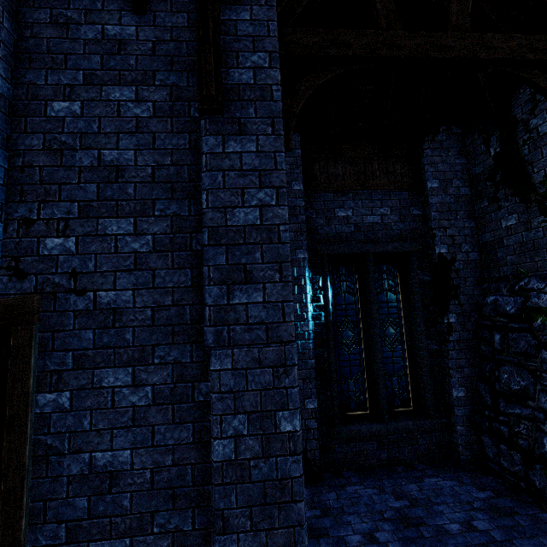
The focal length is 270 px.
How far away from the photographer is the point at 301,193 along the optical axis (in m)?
5.87

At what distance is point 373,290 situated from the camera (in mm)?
5887

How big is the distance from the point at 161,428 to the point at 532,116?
24.5ft

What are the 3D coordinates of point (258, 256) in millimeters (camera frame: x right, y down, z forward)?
(-142, -158, 2592)

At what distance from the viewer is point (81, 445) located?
2.55 metres

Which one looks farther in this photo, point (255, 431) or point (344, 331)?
point (344, 331)

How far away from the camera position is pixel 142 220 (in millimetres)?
2846

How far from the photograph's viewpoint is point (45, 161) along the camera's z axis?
9.35 ft

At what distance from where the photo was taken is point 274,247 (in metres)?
2.61

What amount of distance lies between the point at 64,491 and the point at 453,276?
6.96 m

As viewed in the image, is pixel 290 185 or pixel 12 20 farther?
pixel 290 185

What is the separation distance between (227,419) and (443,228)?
593 centimetres

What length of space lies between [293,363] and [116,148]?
113 inches

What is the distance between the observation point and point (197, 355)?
107 inches

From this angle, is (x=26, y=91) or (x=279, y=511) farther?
(x=26, y=91)

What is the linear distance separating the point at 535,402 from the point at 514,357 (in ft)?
2.38

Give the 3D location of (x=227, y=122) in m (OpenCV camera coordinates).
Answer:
(-0.46, -1.51, 2.74)

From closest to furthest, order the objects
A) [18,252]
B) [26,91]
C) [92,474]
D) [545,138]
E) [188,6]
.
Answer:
[92,474], [18,252], [26,91], [188,6], [545,138]

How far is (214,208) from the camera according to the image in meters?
2.62

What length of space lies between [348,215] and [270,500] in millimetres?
5318

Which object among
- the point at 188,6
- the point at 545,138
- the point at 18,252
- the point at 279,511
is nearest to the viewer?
the point at 279,511

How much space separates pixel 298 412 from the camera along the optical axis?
8.04ft

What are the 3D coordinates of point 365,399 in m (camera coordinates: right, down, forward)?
(2.03, 2.78, 6.04)
